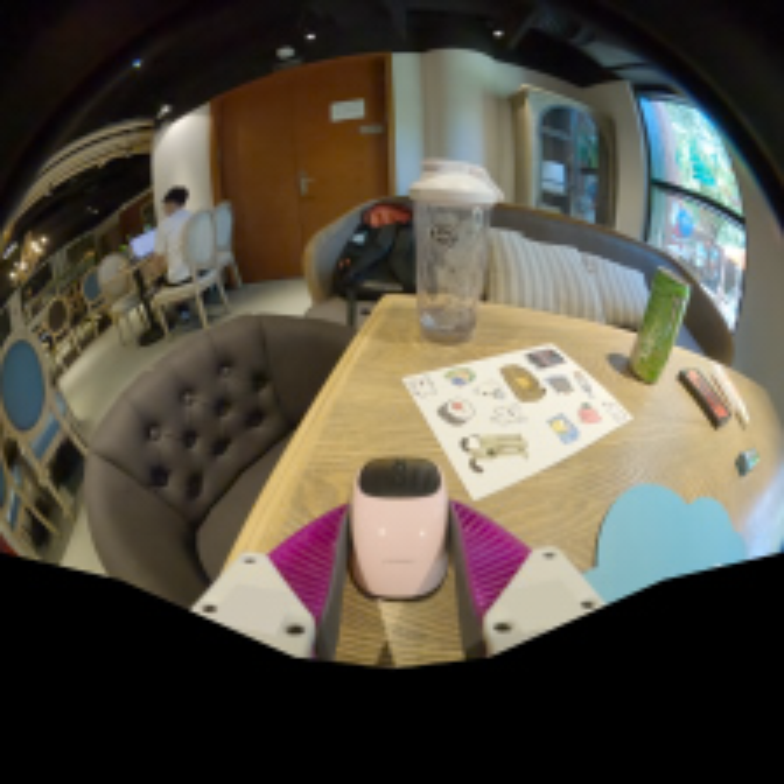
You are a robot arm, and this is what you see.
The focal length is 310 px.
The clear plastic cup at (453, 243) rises 16 centimeters from the table.
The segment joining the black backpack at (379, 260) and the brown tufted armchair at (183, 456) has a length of 91 centimeters.
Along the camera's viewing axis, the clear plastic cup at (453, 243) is 28 centimeters out.
